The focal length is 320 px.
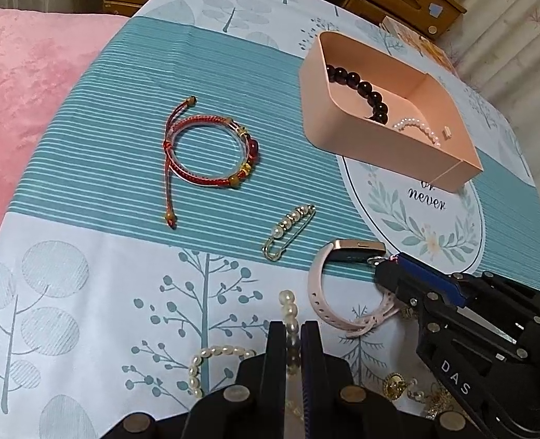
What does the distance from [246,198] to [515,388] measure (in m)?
0.19

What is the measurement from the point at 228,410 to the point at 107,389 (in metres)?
0.11

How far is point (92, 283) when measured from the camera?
0.15 metres

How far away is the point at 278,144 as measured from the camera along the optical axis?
241 mm

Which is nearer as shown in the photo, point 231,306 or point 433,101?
point 231,306

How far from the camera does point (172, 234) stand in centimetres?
18.3

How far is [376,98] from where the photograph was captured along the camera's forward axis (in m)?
0.30

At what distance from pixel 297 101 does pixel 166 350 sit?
0.739 ft

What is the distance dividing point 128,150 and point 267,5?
0.927 feet

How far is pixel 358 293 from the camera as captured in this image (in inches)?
8.25

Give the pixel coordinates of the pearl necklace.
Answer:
(213, 357)

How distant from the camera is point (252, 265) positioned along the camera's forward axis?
0.19m

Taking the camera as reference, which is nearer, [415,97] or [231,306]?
[231,306]

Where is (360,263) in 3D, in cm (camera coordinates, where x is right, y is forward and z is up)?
(6.5, 22.1, -3.1)

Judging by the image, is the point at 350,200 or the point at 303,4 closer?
the point at 350,200

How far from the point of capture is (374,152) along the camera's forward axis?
25.4 cm

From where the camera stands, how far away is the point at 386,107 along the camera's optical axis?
29.6 cm

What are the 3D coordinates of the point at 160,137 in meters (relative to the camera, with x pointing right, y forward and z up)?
(-0.076, 0.209, 0.058)
